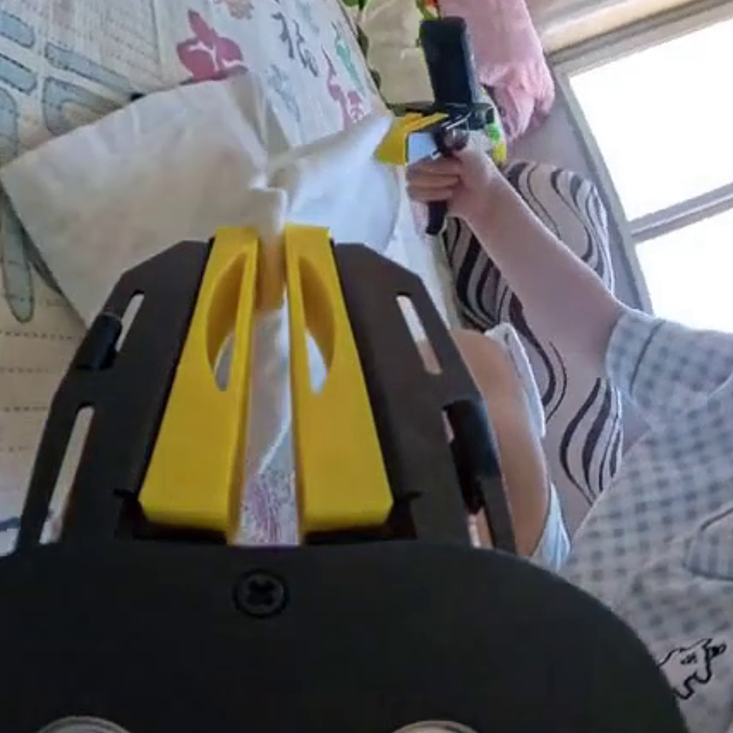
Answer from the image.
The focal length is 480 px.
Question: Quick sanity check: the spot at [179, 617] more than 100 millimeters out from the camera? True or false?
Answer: false

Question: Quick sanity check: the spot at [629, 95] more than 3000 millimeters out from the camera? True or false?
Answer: false

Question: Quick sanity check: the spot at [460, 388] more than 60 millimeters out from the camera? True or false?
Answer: true

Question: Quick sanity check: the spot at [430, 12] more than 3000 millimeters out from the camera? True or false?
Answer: false

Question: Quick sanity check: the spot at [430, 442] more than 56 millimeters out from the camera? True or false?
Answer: true

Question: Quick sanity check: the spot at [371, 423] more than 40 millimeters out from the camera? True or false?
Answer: true

